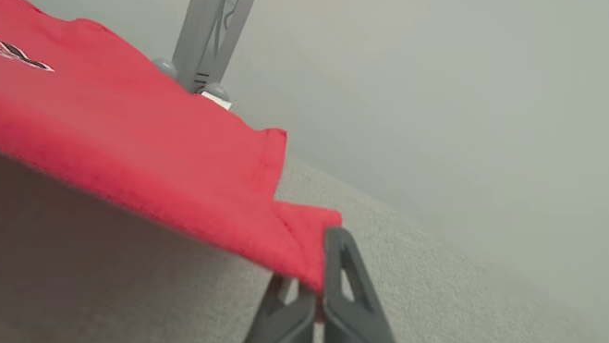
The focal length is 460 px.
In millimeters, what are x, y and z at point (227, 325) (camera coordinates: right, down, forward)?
(-33, 67, 193)

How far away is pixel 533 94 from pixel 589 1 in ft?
0.376

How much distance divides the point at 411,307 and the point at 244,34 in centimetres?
45.4

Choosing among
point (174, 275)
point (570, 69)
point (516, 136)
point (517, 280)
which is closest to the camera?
point (174, 275)

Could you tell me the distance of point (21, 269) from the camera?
0.169 meters

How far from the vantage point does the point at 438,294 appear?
293 millimetres

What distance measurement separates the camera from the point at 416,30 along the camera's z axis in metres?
0.562

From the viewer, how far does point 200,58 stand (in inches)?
25.14

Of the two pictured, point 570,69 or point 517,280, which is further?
point 570,69

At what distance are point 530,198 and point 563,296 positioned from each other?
191 mm

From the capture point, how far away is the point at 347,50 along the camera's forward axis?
1.941ft

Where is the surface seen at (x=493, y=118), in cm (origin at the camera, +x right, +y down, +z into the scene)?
(24.3, -6.8, 59.1)

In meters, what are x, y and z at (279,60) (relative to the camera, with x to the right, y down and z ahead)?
(-0.034, -0.146, 0.618)

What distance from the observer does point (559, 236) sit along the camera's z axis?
0.646 metres

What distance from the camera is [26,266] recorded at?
17.1 centimetres

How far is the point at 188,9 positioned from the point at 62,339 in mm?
521

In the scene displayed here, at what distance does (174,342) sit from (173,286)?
0.089 ft

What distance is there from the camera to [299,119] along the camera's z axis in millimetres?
651

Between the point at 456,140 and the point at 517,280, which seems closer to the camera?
the point at 517,280

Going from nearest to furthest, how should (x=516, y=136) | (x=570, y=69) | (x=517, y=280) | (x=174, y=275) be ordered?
(x=174, y=275)
(x=517, y=280)
(x=570, y=69)
(x=516, y=136)

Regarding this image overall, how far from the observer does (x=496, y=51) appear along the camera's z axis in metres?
0.553

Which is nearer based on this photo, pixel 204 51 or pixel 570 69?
pixel 570 69

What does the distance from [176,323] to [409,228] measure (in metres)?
0.218
